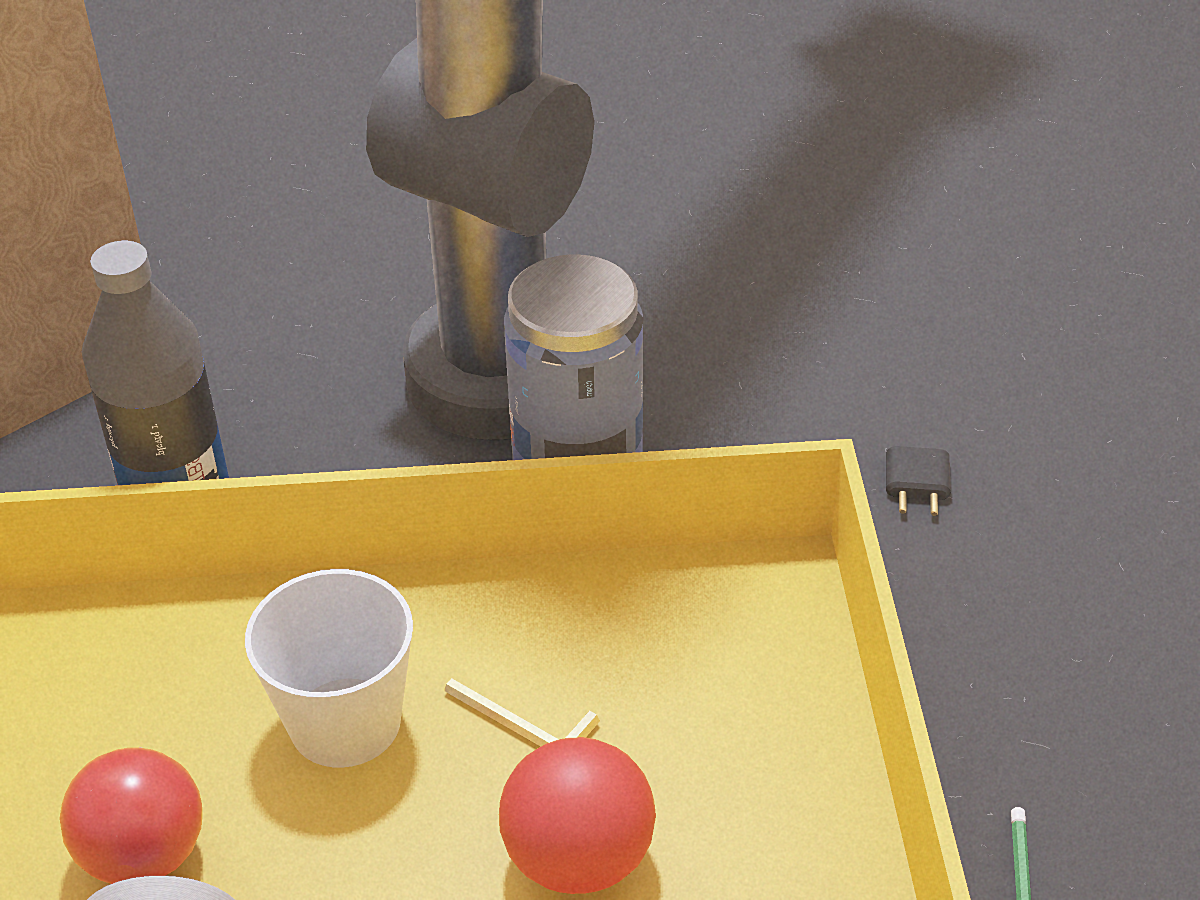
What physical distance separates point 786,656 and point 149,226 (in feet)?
1.972

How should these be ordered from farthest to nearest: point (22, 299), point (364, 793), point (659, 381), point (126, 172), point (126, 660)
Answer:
1. point (126, 172)
2. point (659, 381)
3. point (22, 299)
4. point (126, 660)
5. point (364, 793)

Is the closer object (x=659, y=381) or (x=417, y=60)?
(x=417, y=60)

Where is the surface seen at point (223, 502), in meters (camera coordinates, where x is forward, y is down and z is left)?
(1.043, 0.030, 0.215)

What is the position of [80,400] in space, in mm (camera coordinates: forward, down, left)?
(1202, -33, 342)

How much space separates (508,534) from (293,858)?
0.774ft

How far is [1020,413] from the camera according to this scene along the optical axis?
3.875ft

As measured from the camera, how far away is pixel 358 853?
94.3 cm

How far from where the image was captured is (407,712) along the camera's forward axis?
1009mm

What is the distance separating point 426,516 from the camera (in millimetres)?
1064

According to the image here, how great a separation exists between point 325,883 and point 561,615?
21.4cm

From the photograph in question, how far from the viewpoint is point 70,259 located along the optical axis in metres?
1.140

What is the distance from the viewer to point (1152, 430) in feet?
3.832

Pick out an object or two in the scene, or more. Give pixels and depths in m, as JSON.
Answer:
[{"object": "jar", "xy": [574, 359], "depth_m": 1.029}, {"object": "bottle", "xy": [148, 377], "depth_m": 1.004}]

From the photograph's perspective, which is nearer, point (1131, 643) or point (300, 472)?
point (1131, 643)

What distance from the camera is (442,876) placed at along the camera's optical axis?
3.059 ft

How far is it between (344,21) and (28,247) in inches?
20.01

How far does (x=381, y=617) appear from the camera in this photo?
0.987 meters
